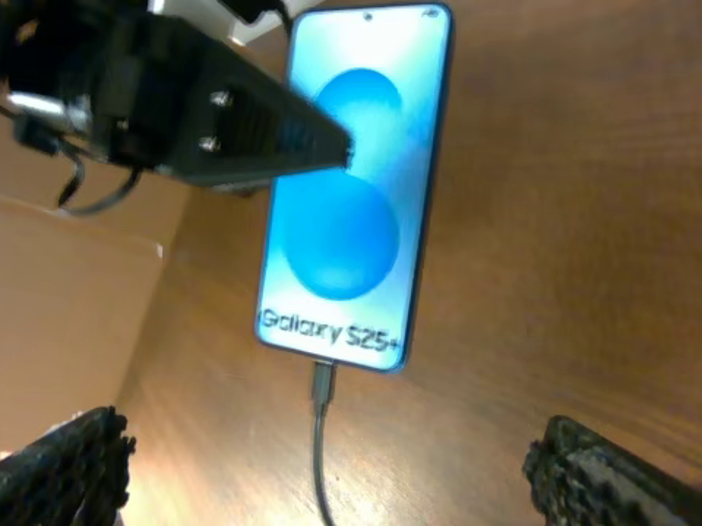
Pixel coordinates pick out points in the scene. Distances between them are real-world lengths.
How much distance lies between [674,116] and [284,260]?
0.225 m

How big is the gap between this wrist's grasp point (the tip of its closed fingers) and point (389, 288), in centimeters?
11.4

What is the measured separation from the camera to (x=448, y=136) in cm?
39.2

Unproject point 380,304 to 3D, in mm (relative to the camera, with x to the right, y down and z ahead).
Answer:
(13, 18, 205)

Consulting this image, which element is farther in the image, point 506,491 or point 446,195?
point 446,195

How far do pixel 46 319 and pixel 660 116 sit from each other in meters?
0.846

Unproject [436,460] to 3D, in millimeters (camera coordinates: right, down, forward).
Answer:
(55, 128, 309)

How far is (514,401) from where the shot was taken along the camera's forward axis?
0.282m

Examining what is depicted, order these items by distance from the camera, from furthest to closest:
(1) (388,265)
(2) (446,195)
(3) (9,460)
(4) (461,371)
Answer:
1. (2) (446,195)
2. (4) (461,371)
3. (1) (388,265)
4. (3) (9,460)

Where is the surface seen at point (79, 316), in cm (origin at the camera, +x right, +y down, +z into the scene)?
(-45.8, 9.0, 78.2)

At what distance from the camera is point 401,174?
8.13 inches

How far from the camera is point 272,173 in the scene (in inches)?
8.38

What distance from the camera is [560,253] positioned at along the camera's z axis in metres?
0.287

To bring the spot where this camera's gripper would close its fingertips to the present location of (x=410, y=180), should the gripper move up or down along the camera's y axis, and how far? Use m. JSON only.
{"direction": "up", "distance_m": 0.070}

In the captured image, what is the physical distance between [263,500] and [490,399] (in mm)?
254

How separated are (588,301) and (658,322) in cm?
3.6

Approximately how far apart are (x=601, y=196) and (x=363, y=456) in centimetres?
24.2

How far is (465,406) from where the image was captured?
11.97 inches

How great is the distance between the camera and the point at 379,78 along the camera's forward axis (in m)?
0.208

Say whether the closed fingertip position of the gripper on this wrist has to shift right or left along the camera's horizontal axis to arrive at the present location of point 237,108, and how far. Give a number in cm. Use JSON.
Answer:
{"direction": "left", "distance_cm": 4.8}

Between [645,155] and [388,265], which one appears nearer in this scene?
[388,265]

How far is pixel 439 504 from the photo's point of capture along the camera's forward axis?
29.7 centimetres

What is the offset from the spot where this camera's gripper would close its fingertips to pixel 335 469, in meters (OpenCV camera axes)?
(-0.009, 0.129, 0.279)

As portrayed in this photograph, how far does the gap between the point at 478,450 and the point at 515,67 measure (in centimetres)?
27.4

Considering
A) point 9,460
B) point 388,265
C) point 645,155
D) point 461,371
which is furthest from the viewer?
point 461,371

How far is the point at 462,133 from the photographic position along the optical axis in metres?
0.380

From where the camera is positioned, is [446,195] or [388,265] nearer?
[388,265]
